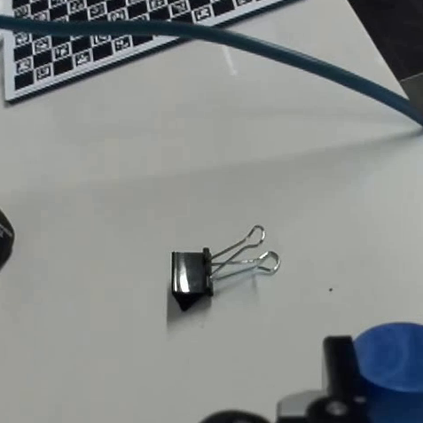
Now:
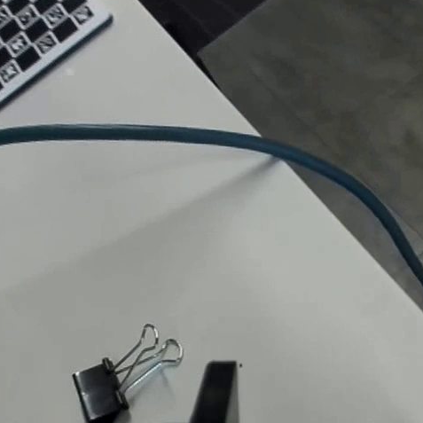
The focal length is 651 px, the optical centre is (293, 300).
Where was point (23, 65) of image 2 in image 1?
[217, 10]
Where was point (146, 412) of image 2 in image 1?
[227, 305]
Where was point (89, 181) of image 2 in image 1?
[243, 112]
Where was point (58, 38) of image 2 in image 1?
out of view
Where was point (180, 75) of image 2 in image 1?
[358, 49]
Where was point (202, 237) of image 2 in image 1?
[332, 178]
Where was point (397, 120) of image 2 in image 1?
out of view
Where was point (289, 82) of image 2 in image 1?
out of view
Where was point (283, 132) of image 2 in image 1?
hidden
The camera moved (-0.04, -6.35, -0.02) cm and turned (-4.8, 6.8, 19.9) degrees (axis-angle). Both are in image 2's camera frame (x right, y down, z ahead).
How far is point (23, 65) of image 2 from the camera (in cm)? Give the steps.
In image 1: (217, 10)
Lens distortion: small
Corrected for the turn = (217, 10) rotated by (4.8, -6.8, -19.9) degrees = (22, -6)
Parallax in y = -6 − 65 = -71 px
Pixels from centre = -6 − 300 = -306 px
Depth = (focal length × move down − pixels from centre × move ahead) / parallax = (651 × (-6.35) − (-306) × (-0.02)) / (-71) = (-4133.85 − 6.12) / (-71) = -4139.97 / (-71) = 58.3 cm
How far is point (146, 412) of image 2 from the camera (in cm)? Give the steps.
In image 1: (227, 305)
Lens distortion: small
Corrected for the turn = (227, 305) rotated by (4.8, -6.8, -19.9) degrees = (145, 287)
Parallax in y = 287 − 412 = -125 px
Pixels from centre = 287 − 300 = -13 px
Depth = (focal length × move down − pixels from centre × move ahead) / parallax = (651 × (-6.35) − (-13) × (-0.02)) / (-125) = (-4133.85 − 0.26) / (-125) = -4134.11 / (-125) = 33.1 cm
